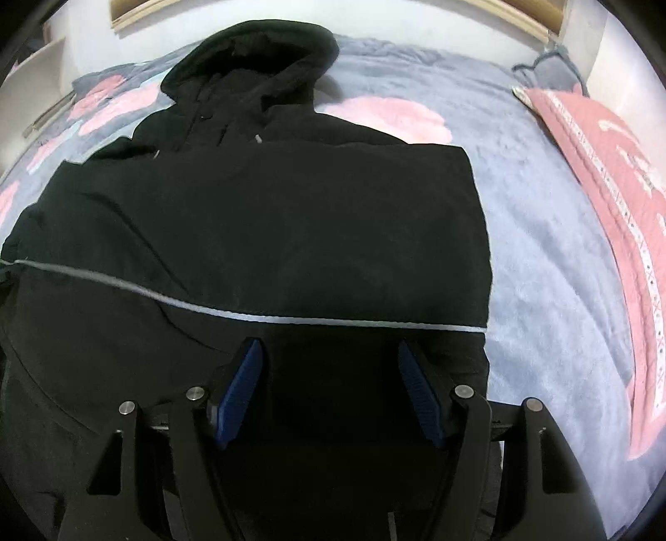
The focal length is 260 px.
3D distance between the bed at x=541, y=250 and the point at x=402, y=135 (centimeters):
18.9
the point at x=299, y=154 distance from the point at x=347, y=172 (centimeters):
3.4
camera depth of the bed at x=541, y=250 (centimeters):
18.2
